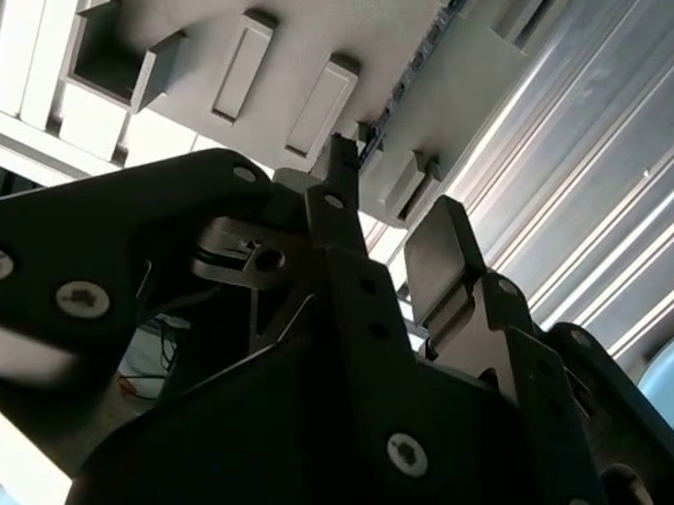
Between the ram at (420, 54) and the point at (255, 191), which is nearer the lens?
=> The point at (255, 191).
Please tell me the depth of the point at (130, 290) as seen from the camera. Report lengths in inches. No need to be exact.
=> About 3 in.
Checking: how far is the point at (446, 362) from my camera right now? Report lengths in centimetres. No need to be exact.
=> About 12 cm.
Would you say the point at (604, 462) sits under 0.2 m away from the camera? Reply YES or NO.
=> YES.
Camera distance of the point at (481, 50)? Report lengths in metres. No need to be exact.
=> About 0.27 m.
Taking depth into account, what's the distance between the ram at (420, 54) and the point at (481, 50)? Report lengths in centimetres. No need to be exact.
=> About 3 cm.
